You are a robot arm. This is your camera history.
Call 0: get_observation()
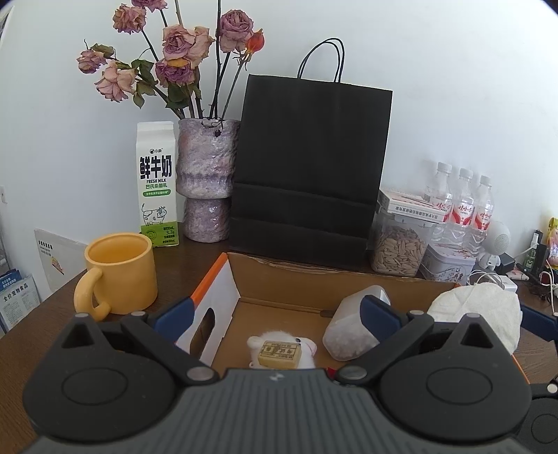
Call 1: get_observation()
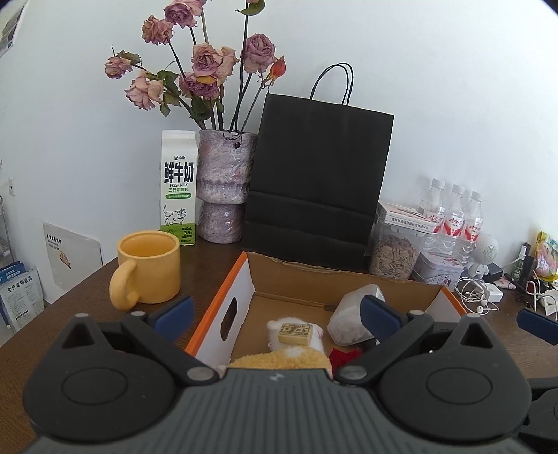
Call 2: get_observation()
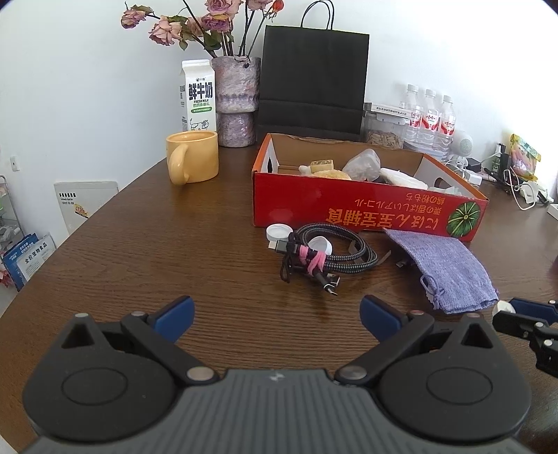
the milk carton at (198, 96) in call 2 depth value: 520 mm
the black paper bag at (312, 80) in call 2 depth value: 538 mm
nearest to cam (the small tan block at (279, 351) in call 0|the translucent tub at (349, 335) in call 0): the small tan block
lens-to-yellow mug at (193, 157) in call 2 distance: 406 mm
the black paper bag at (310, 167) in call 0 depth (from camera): 426 mm
